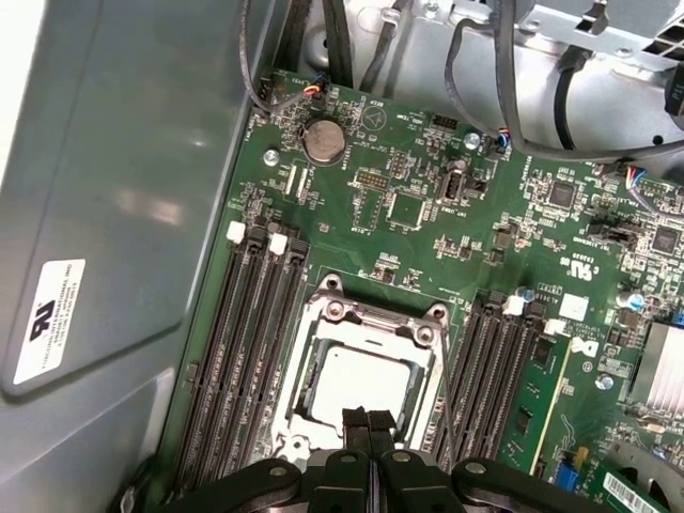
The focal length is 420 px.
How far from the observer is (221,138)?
0.627ft

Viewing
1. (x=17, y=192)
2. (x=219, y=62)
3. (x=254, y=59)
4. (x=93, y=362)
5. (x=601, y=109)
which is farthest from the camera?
(x=601, y=109)

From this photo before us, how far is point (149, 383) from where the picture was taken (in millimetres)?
195

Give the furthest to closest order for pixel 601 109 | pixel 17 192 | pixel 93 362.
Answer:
pixel 601 109, pixel 93 362, pixel 17 192

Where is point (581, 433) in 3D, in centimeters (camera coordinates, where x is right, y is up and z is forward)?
(12.4, -8.9, 21.7)

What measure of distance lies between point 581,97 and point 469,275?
115mm

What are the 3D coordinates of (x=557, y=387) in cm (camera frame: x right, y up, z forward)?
(9.3, -5.4, 18.2)

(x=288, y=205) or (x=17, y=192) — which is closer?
(x=17, y=192)

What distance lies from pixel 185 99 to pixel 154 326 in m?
0.090

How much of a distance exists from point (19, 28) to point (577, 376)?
248 mm

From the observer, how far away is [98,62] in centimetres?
9.5

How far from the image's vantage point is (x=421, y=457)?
4.43 inches

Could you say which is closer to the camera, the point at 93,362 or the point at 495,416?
the point at 93,362

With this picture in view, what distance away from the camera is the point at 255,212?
213mm

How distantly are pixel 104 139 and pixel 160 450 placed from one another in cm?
17.3

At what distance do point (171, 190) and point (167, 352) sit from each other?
0.081m

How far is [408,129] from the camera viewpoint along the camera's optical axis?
21.2cm

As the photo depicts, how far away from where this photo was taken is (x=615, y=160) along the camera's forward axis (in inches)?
8.10

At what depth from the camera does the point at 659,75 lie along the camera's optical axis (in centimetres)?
22.5

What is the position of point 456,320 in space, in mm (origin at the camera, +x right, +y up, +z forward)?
(58, -29, 215)

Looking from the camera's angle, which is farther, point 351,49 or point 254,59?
point 351,49

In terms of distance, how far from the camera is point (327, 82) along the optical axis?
19.8 centimetres
